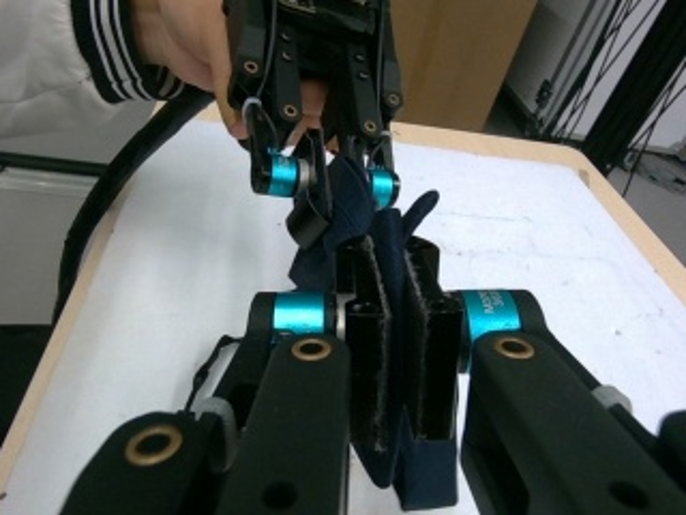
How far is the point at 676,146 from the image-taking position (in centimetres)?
223.5

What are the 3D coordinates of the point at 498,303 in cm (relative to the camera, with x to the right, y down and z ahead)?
(2.8, 0.8, 8.6)

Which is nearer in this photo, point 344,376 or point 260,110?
point 344,376

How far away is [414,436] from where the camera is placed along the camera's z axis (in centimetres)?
9.1

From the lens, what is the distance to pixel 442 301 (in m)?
0.083

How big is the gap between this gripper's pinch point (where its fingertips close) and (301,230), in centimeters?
5.9

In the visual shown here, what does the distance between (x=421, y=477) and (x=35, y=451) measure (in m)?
0.225

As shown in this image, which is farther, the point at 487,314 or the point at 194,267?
the point at 194,267

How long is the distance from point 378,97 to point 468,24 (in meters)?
1.833

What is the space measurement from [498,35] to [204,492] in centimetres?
205.7

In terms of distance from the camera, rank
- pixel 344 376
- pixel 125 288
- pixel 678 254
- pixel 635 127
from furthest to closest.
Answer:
pixel 678 254 → pixel 635 127 → pixel 125 288 → pixel 344 376

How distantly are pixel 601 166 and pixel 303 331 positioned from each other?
1.477 m

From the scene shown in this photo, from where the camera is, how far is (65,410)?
25.2 cm

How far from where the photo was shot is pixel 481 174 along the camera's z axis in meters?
0.545

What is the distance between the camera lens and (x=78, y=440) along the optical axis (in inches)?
9.56

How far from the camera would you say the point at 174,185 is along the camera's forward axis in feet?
1.370

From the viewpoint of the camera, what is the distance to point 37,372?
26.5cm

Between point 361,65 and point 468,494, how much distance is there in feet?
0.764

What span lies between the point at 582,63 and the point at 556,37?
26.4 cm

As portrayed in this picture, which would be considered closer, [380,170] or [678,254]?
[380,170]

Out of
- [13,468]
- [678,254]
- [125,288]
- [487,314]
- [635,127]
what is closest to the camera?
[487,314]

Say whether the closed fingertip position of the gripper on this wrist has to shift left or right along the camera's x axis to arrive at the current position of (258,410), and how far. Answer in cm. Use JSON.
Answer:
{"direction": "left", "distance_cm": 1.7}

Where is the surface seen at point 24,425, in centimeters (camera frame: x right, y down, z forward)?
(-16.9, 8.9, 24.2)

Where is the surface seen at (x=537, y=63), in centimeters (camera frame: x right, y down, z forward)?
(88.5, -88.7, 213.0)

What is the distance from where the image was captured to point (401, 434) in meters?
0.098

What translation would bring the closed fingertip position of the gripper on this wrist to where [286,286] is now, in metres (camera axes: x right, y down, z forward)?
(-0.050, 0.016, 0.240)

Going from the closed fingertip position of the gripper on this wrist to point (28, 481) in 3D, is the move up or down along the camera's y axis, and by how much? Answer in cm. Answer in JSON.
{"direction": "down", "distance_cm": 10.4}
